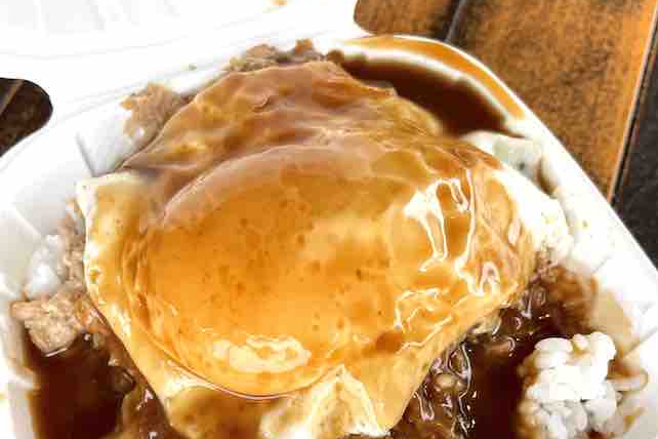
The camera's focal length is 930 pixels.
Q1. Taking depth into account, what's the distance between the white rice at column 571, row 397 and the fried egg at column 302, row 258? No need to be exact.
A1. ~75 mm.

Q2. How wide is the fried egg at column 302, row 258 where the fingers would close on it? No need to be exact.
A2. ~102 mm.

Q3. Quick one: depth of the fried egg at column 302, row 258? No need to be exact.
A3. ~202 mm.

